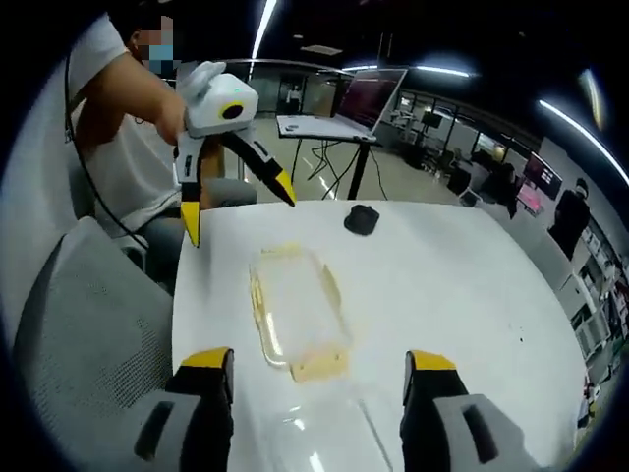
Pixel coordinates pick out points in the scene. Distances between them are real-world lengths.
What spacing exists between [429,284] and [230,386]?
35.4cm

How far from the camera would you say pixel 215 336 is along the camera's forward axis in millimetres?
210

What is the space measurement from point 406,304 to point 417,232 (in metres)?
0.230

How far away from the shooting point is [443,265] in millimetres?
381

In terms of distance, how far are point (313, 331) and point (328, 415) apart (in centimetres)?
10.5

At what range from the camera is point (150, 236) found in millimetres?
445

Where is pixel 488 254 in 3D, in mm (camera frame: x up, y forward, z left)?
(-12, 462, -522)

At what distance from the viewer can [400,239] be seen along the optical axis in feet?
1.374

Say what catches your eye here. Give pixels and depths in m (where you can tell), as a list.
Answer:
- lid (295,304): 0.266 m
- grey mesh chair (88,324)

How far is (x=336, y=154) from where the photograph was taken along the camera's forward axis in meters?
3.150

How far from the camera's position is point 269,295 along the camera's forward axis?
0.883ft

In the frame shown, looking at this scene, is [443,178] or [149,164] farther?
[443,178]

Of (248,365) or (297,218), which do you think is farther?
(297,218)

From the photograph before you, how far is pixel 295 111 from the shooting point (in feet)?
14.717

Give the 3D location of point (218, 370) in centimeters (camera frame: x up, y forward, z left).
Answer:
(-5.7, 7.8, 4.6)

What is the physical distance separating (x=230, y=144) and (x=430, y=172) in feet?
15.501

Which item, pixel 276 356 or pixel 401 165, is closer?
pixel 276 356

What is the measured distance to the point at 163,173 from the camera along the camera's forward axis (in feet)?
1.714
